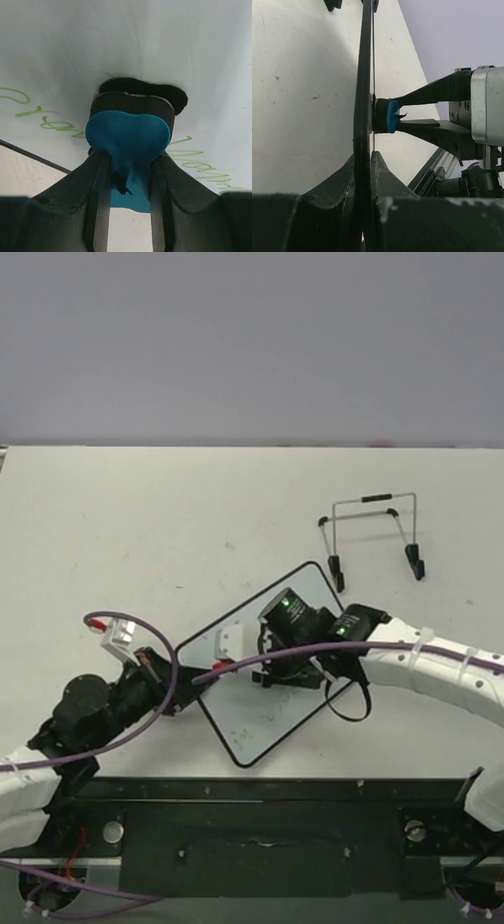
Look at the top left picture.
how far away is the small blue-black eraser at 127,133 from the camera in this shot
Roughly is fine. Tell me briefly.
Looks like 112 mm.
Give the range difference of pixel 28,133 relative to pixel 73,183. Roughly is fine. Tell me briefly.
74 mm more distance.
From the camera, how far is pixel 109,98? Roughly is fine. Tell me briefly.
Depth: 116 mm.
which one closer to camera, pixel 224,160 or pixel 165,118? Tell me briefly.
Going with pixel 165,118.
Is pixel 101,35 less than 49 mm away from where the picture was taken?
No
